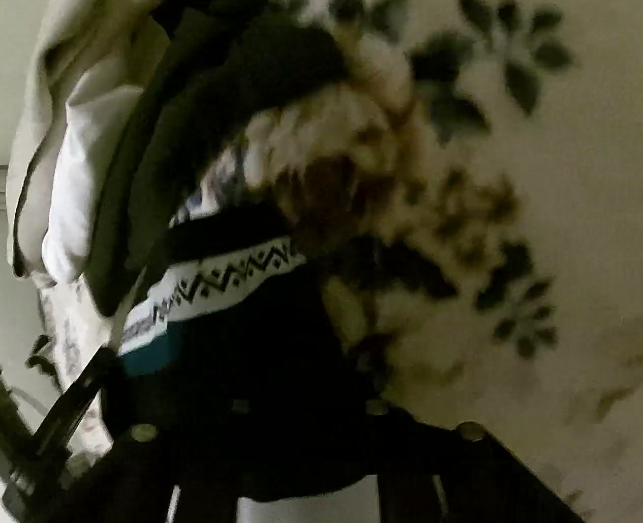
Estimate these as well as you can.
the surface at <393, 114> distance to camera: 135 mm
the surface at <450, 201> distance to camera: 127 mm
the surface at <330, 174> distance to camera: 159 mm
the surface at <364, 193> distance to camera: 151 mm
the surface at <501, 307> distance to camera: 120 mm
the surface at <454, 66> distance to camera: 113 mm
